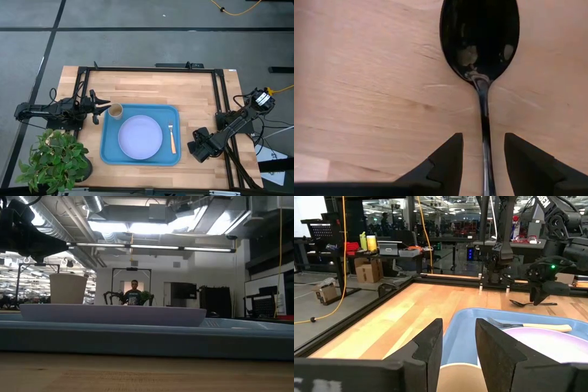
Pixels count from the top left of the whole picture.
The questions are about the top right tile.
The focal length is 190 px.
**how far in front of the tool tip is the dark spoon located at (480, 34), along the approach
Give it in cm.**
1.2 cm.

